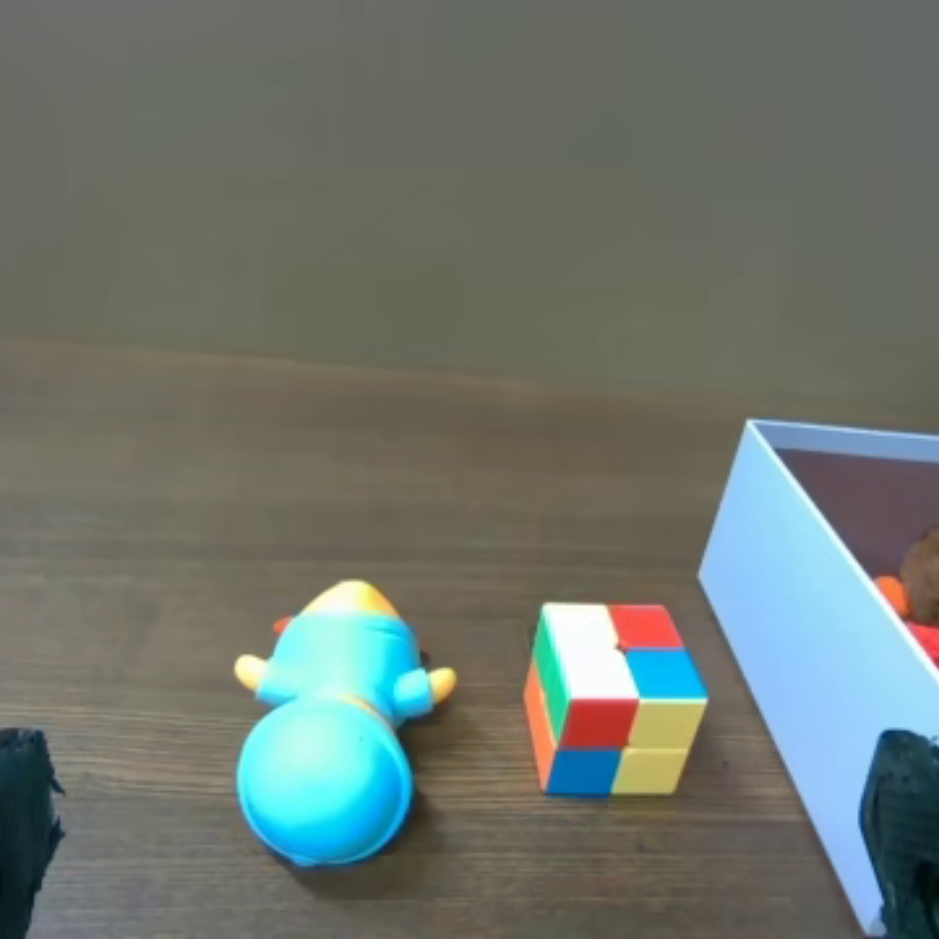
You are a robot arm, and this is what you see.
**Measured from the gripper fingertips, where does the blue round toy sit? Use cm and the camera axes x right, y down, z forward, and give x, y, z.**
(-3.9, 5.1, 15.4)

